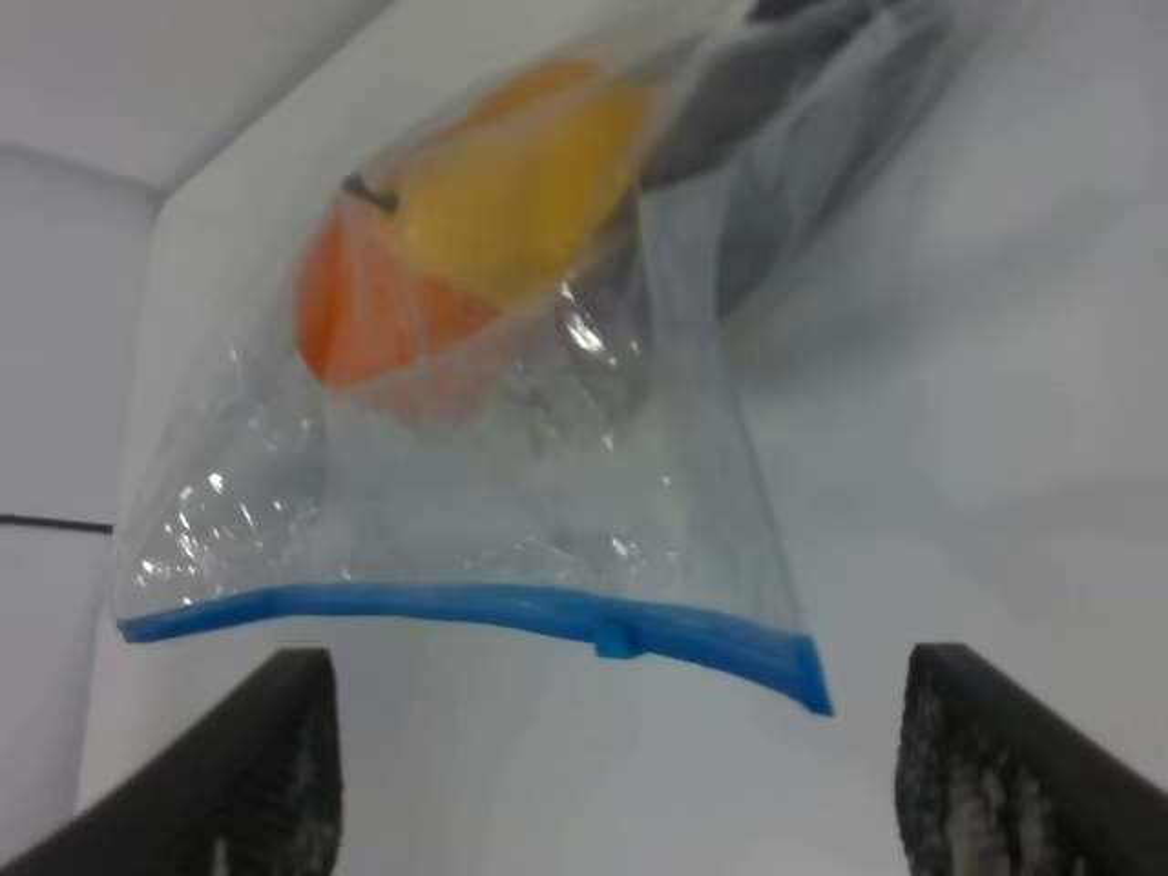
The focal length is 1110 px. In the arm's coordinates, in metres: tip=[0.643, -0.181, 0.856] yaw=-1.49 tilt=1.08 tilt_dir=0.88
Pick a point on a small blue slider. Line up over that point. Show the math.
Small blue slider: at (617, 636)
Spot straight below the gripper: (1145, 727)
Error right in the image ≈ -0.054 m
Error up in the image ≈ 0.014 m
Image right, in the arm's axes = (cos(yaw), sin(yaw)) = (cos(-1.49), sin(-1.49)) = (0.081, -0.997)
Image up, in the arm's axes = (-sin(yaw), cos(yaw)) = (0.997, 0.081)
Move = error right × image right + error up × image up = -0.054 × (0.081, -0.997) + 0.014 × (0.997, 0.081) = (0.010, 0.055) m
Target = tip + move = (0.643, -0.181) + (0.010, 0.055) = (0.653, -0.126) m
Length of the move = √(0.010² + 0.055²) = 0.056 m
Lined up to begin with (within 0.02 m)? 0.056 ≥ 0.02, so no
